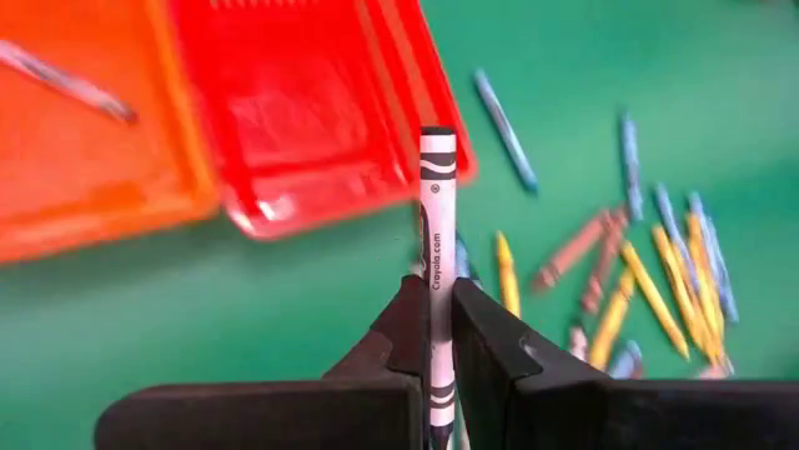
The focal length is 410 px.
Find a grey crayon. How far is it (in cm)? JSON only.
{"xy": [526, 173], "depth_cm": 27.9}
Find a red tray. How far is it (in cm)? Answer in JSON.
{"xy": [317, 75], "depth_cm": 23.7}
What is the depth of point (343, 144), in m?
0.24
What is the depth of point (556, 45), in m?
0.32
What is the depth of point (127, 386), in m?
0.17
